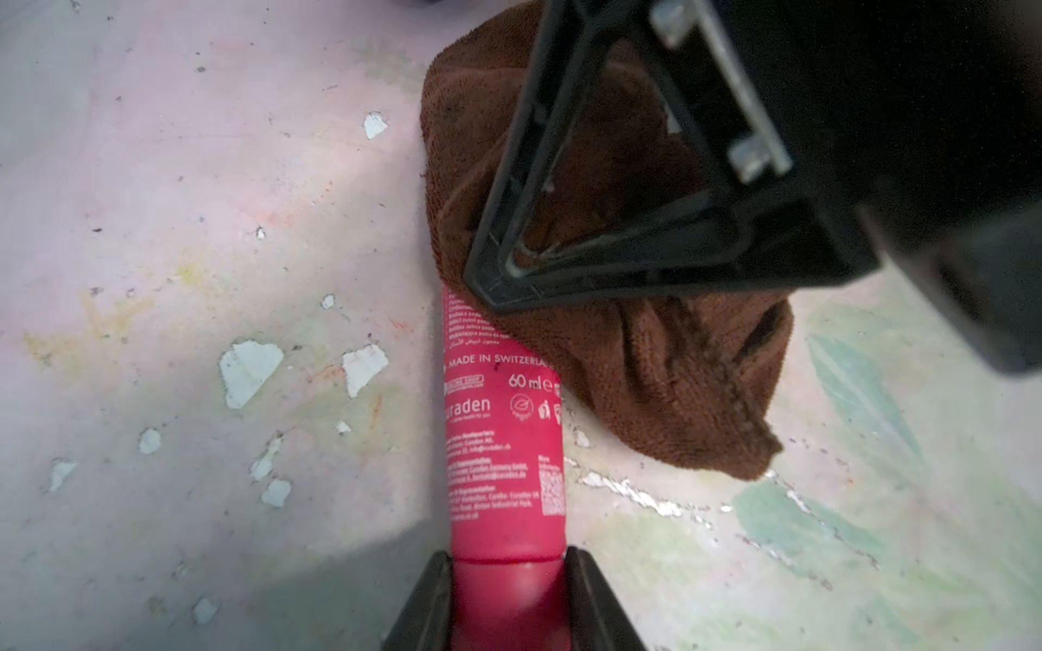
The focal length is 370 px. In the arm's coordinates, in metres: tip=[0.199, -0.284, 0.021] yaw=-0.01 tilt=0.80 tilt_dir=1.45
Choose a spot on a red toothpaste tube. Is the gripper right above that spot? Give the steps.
Red toothpaste tube: pixel (506, 439)
Where the gripper would land: (510, 553)
Offset right in the image ≈ -0.002 m
Offset up in the image ≈ 0.026 m
Image right, in the arm's axes = (cos(yaw), sin(yaw)) = (cos(-0.01), sin(-0.01)) = (1.000, -0.010)
Image up, in the arm's axes = (-sin(yaw), cos(yaw)) = (0.010, 1.000)
Move = offset right × image right + offset up × image up = -0.002 × (1.000, -0.010) + 0.026 × (0.010, 1.000) = (-0.002, 0.026) m
Target = tip + move = (0.199, -0.284) + (-0.002, 0.026) = (0.197, -0.258) m
Length of the move = √((-0.002)² + 0.026²) = 0.026 m
Lined up (within 0.02 m)? 0.026 ≥ 0.02, so no
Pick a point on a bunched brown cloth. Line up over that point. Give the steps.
Bunched brown cloth: pixel (677, 372)
Where the gripper would land: (510, 553)
Offset right in the image ≈ 0.035 m
Offset up in the image ≈ 0.038 m
Image right, in the arm's axes = (cos(yaw), sin(yaw)) = (cos(-0.01), sin(-0.01)) = (1.000, -0.010)
Image up, in the arm's axes = (-sin(yaw), cos(yaw)) = (0.010, 1.000)
Move = offset right × image right + offset up × image up = 0.035 × (1.000, -0.010) + 0.038 × (0.010, 1.000) = (0.035, 0.038) m
Target = tip + move = (0.199, -0.284) + (0.035, 0.038) = (0.234, -0.246) m
Length of the move = √(0.035² + 0.038²) = 0.052 m
Lined up before the move (within 0.02 m)? 0.052 ≥ 0.02, so no
